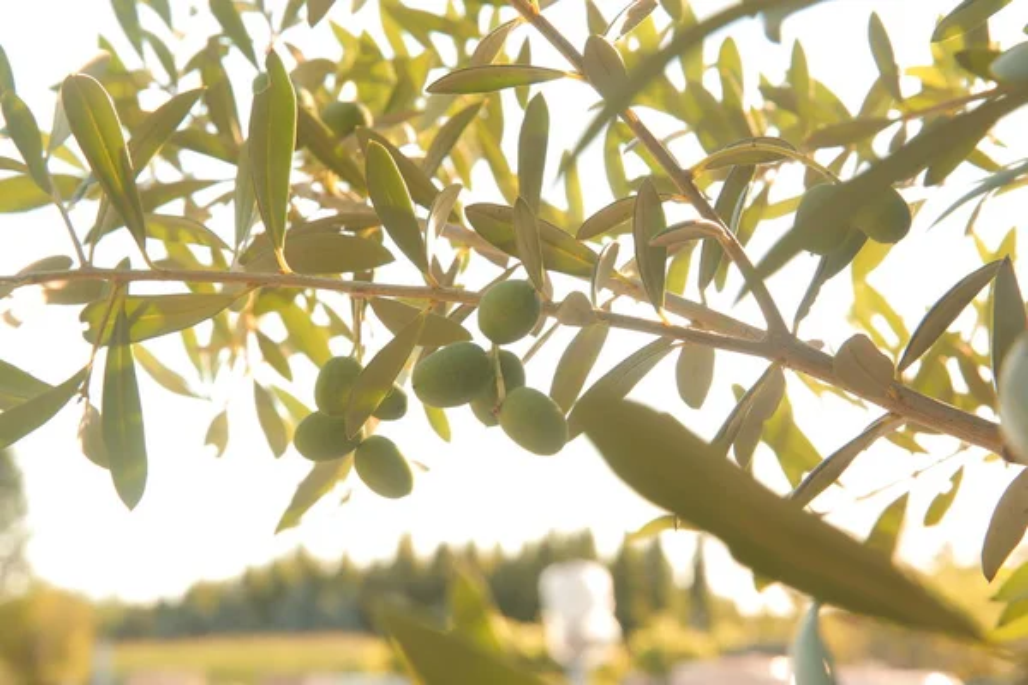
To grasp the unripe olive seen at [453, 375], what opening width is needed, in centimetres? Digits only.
1.9

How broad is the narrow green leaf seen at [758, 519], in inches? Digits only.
0.4

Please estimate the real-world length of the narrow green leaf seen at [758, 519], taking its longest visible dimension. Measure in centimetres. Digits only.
6.7

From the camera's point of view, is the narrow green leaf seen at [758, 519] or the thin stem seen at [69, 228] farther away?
thin stem

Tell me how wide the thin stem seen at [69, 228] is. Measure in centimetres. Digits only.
0.2

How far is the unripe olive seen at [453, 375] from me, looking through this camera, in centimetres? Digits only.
39.8

